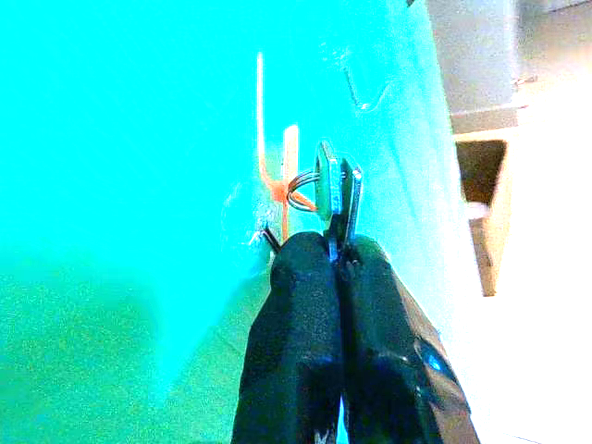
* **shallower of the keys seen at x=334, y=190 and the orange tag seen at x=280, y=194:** keys
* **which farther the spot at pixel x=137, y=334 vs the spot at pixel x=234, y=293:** spot at pixel x=234, y=293
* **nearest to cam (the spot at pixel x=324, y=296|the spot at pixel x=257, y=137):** spot at pixel x=324, y=296
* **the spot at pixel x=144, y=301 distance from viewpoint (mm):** 86
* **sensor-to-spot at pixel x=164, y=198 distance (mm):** 88
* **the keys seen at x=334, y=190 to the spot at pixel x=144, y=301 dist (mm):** 50
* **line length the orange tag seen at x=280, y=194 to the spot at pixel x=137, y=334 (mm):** 58
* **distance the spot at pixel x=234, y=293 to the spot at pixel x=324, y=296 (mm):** 45
